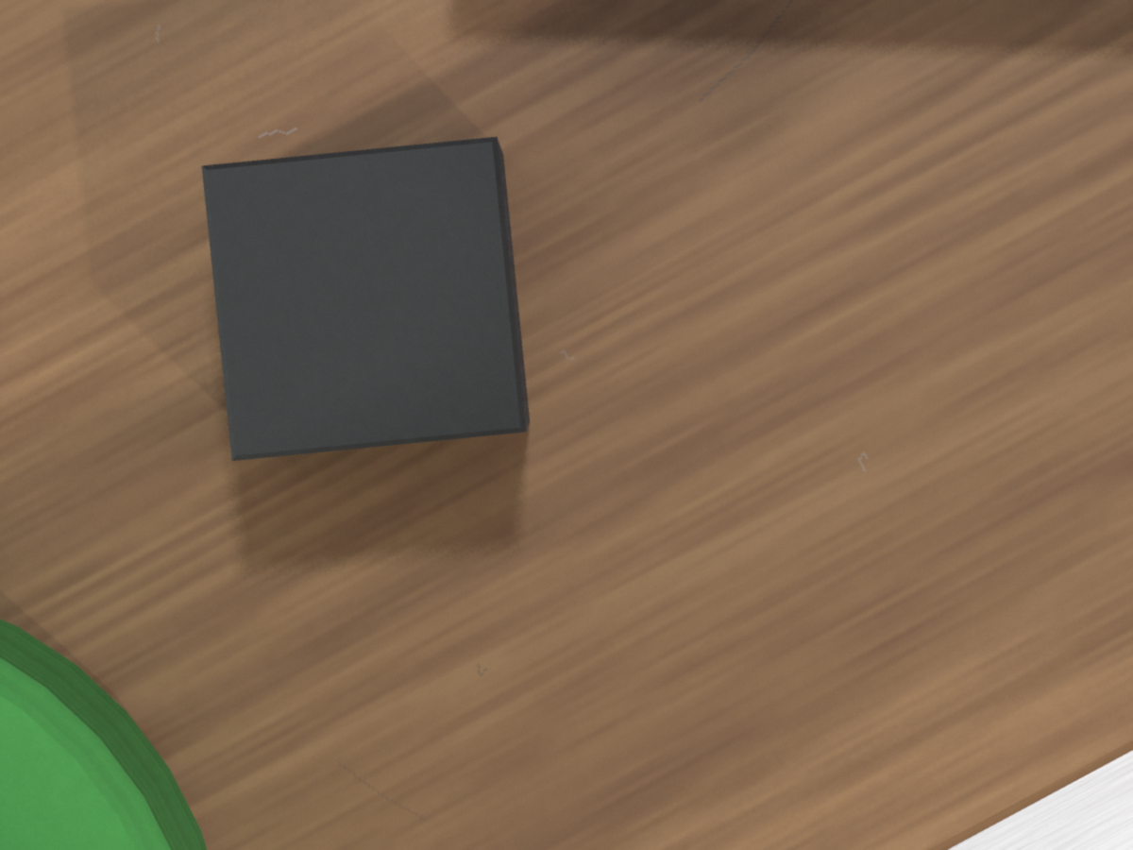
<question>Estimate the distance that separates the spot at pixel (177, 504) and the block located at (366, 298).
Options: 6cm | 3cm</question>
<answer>6cm</answer>
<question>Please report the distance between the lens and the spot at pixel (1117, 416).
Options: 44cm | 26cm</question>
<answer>44cm</answer>
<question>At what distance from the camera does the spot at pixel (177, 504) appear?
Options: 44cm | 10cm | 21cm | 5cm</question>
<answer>44cm</answer>
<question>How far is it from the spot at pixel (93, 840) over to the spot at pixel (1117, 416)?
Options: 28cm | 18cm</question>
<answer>18cm</answer>
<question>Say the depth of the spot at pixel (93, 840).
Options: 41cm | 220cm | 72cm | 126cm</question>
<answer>41cm</answer>
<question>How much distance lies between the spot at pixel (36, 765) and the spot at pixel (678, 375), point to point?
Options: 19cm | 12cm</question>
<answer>12cm</answer>
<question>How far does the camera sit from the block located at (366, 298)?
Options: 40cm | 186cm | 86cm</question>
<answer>40cm</answer>
